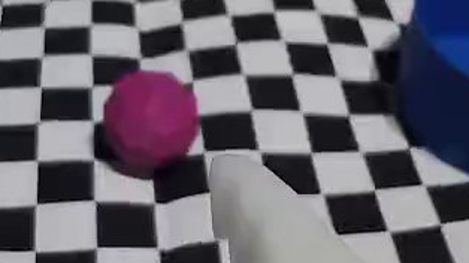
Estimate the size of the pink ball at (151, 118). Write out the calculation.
Physical span: about 3.4 cm
Opposite edges: (151, 72), (151, 171)
Span in pixels = 171 - 72 = 99 px
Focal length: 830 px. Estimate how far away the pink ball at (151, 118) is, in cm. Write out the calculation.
Depth = focal length * physical span / span in pixels = 830 * 3.4 / 99 = 28.5 cm
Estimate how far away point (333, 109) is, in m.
0.314
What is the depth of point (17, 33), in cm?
35.2
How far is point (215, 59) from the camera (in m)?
0.333
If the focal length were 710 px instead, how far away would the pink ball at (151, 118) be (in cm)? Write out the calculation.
Depth = focal length * physical span / span in pixels = 710 * 3.4 / 99 = 24.4 cm
